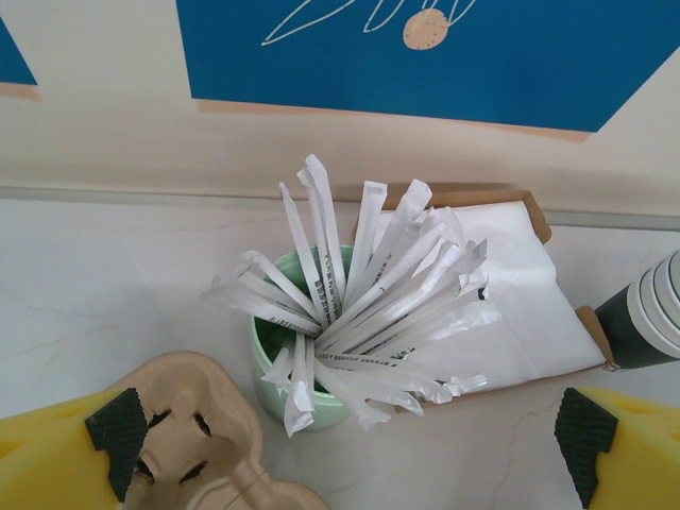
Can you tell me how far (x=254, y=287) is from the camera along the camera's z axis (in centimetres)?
23.5

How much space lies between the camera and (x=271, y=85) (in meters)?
0.365

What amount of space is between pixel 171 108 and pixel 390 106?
0.664 feet

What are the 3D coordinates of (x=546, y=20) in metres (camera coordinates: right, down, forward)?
(0.165, -0.187, 0.330)

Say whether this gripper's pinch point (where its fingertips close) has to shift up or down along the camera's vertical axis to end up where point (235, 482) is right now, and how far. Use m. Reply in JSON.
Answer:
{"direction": "down", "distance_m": 0.110}

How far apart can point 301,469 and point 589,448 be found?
32.0 centimetres

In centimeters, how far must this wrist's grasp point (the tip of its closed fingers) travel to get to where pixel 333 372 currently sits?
16.5

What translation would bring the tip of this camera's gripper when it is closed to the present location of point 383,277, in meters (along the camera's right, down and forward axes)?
(0.024, -0.020, 0.164)

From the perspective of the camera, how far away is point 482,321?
21.9 centimetres

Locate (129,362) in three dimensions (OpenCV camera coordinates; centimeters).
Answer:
(-19.0, 9.7, 37.3)

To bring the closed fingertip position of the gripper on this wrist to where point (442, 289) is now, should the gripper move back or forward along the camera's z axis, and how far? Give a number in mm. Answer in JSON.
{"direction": "forward", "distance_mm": 139}

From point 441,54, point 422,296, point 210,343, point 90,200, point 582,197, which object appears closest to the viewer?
point 422,296

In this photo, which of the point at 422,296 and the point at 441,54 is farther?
the point at 441,54

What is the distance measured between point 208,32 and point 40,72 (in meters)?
0.146

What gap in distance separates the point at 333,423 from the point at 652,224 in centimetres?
53.8

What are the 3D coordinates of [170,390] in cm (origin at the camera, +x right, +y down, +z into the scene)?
(-12.0, 9.6, 29.3)

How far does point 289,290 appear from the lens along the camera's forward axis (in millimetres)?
265

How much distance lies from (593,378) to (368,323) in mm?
320

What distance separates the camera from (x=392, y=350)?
0.825 ft

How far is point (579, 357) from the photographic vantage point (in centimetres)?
39.7

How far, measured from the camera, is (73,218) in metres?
0.434

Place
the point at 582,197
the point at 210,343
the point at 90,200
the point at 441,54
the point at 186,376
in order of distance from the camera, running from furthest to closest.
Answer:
the point at 582,197
the point at 90,200
the point at 210,343
the point at 441,54
the point at 186,376

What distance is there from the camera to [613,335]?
402mm

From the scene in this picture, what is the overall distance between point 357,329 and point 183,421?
5.86 inches

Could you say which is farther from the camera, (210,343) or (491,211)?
(491,211)

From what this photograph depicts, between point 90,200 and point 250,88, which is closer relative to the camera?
point 250,88

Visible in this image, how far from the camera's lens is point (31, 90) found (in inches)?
13.85
